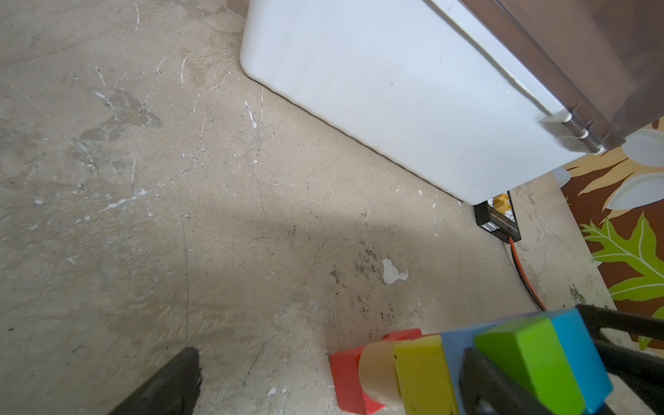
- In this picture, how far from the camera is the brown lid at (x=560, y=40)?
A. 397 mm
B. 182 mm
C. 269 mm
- B. 182 mm
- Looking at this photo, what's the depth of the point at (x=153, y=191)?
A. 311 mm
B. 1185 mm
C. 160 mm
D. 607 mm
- C. 160 mm
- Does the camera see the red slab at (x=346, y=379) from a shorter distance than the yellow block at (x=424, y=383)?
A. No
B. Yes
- A. No
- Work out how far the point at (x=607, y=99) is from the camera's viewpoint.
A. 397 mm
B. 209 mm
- B. 209 mm
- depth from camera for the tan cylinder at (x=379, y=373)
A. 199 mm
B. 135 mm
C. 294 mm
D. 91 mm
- B. 135 mm
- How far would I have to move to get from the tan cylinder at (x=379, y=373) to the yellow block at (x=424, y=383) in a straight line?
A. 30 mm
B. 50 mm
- A. 30 mm
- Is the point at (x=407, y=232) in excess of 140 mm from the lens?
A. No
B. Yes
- B. Yes
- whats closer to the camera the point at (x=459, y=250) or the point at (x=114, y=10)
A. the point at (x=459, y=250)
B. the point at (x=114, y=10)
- B. the point at (x=114, y=10)
